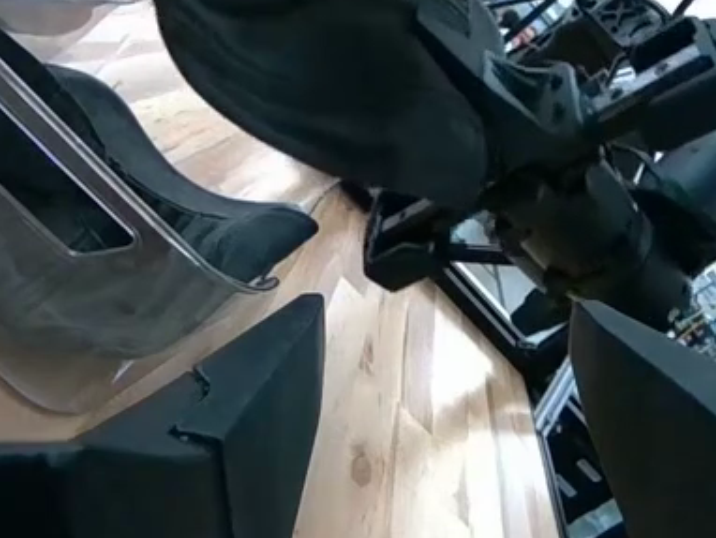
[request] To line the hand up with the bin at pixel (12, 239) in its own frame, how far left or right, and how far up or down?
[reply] 15.4 cm to the left, 2.4 cm down
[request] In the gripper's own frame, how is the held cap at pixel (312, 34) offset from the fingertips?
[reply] 4.4 cm to the left, 4.6 cm up, 11.9 cm forward
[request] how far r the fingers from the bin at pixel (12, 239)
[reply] 18.9 cm
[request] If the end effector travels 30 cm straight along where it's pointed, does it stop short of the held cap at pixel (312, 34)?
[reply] No
